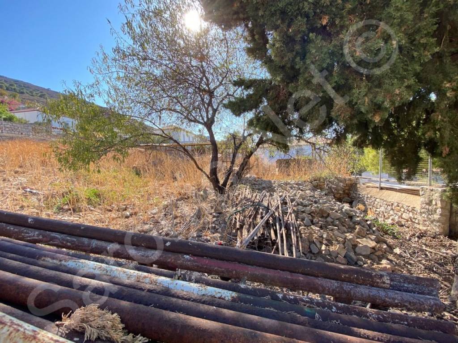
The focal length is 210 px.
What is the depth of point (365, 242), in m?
3.11
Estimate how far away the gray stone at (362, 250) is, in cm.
299.8
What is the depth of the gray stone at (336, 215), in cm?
363.0
